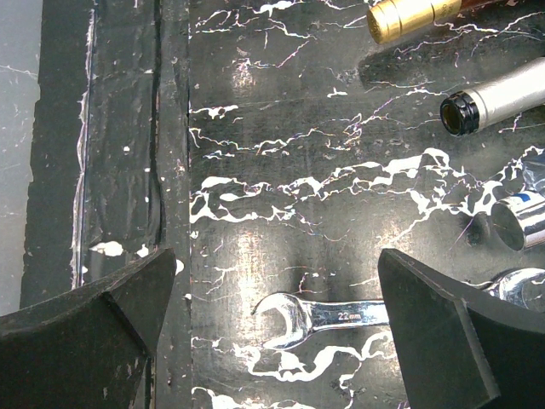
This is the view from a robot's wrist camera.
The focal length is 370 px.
Q1. With y measured downward from the top of the image, whose center has the lower y number, the gold-capped dark bottle at (396, 17) or the wrench at (311, 317)?
A1. The gold-capped dark bottle

Q2. Sliding the gold-capped dark bottle at (396, 17) straight sideways in the image until it meets the wrench at (311, 317), which direction would it travel: left or right?
A2. Left

Q3. Scanning the photo from right to left, which object comes up first: the gold-capped dark bottle at (396, 17) or the silver cap at (524, 216)?
A3. The silver cap

Q4. In a top-to-bottom list of what's in the photo, would the wrench at (311, 317) be placed after the gold-capped dark bottle at (396, 17)?
A4. Yes

Q5. A vertical partition drawn in the image halfway between the wrench at (311, 317) and the silver cap at (524, 216) splits the picture in two. Which part holds the silver cap at (524, 216): right or left?
A5. Right

